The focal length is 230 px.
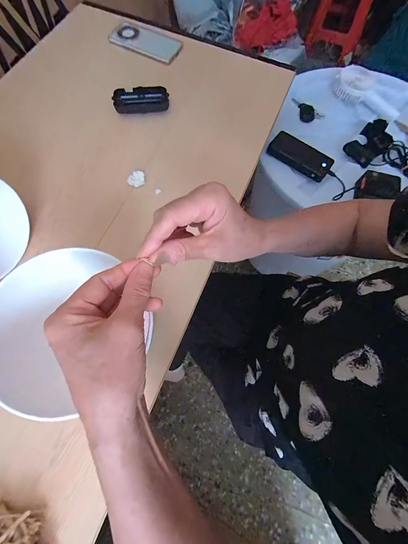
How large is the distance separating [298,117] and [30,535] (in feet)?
3.161

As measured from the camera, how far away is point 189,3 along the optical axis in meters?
0.943

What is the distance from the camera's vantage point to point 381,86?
67.2 centimetres

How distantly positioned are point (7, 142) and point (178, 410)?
103.3 centimetres

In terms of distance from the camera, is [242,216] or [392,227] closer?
[242,216]

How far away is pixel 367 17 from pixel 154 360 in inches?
106.68

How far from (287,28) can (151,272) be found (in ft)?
3.999

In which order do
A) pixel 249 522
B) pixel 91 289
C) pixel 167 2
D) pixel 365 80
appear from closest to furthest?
1. pixel 91 289
2. pixel 365 80
3. pixel 249 522
4. pixel 167 2

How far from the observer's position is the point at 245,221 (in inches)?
8.86

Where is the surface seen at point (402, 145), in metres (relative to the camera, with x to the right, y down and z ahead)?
(0.526, -0.337, 0.615)

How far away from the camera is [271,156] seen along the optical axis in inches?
23.04

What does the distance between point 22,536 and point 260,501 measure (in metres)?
0.946

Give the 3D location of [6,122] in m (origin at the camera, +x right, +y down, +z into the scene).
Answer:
(-0.412, -0.313, 0.484)

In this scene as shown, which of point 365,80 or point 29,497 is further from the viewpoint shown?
point 365,80

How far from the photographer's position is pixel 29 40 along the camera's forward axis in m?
0.587

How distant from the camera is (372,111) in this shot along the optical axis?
666 millimetres

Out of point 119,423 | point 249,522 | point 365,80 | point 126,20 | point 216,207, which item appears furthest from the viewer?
point 249,522

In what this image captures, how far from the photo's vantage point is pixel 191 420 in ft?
3.173

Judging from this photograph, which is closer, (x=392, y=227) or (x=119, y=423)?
(x=119, y=423)

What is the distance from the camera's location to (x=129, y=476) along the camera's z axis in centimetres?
15.9

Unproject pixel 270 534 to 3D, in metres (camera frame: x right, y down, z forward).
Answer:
(0.241, 0.954, 0.842)

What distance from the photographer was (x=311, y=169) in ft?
1.884

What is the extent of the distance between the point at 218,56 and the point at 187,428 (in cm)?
123.0
